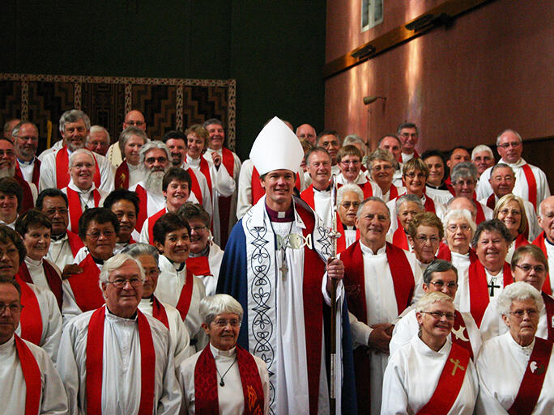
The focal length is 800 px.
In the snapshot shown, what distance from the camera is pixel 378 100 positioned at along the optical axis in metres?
12.5

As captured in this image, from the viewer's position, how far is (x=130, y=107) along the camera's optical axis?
13574 mm

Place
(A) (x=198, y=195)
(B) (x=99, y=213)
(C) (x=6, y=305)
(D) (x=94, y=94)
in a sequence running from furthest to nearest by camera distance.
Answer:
1. (D) (x=94, y=94)
2. (A) (x=198, y=195)
3. (B) (x=99, y=213)
4. (C) (x=6, y=305)

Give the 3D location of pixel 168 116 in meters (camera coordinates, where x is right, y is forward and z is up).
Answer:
(-1.86, 13.79, 1.56)

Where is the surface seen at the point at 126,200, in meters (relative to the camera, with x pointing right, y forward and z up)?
(-1.03, 5.48, 0.05)

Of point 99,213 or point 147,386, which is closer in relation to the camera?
point 147,386

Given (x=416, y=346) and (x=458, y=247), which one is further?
(x=458, y=247)

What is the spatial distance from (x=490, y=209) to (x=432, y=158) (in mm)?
735

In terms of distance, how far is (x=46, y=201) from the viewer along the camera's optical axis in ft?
17.6

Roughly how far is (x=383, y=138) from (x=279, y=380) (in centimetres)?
426

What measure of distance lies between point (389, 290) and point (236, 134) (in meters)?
9.23

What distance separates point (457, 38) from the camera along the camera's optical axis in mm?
10277

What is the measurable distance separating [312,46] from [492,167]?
25.3 ft

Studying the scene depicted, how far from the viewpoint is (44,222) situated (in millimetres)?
4829

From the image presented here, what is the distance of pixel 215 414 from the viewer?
423cm

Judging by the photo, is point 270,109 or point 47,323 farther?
point 270,109

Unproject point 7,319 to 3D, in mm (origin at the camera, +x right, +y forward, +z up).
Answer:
(-1311, 3900, -544)

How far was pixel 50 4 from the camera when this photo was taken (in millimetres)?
13294

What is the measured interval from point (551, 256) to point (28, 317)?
3.71 m

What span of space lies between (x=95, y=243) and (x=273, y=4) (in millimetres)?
10061

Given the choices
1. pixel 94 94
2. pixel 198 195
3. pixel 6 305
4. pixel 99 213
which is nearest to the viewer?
pixel 6 305

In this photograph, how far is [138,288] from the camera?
13.8ft

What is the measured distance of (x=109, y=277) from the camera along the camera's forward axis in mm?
4160
